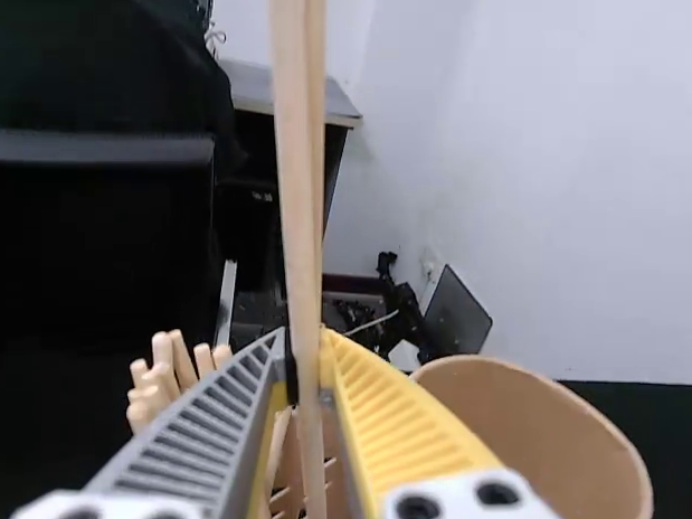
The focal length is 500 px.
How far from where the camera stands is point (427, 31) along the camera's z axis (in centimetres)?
110.5

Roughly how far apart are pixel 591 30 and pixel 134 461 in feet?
2.545

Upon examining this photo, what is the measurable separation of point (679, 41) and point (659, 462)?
46.1 cm

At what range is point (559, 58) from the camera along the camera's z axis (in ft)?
2.410

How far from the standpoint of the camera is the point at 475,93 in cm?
93.1

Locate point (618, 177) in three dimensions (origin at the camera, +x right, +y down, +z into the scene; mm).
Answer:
(330, -99, 616)

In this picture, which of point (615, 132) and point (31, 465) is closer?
point (31, 465)

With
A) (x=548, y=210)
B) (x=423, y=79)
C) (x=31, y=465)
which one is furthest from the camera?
(x=423, y=79)

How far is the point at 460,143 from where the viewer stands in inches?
38.10

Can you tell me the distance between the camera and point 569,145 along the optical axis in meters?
0.703

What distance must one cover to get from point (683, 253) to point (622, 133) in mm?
177

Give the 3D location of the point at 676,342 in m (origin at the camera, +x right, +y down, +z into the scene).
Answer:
(0.327, 0.082, 0.500)

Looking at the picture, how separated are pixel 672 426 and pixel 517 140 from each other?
1.813 ft

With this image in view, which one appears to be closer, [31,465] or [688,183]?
[31,465]

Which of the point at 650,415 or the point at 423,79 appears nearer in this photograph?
the point at 650,415

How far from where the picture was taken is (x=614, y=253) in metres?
0.608

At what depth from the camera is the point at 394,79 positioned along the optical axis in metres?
1.232

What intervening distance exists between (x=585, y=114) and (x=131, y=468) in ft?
2.400

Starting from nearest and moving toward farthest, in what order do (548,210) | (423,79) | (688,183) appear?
(688,183) → (548,210) → (423,79)

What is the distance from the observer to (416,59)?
1138 millimetres

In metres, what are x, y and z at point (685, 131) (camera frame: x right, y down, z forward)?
(0.361, -0.136, 0.540)

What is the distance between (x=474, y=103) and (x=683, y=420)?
69.8cm

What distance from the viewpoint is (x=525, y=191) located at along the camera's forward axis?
30.61 inches
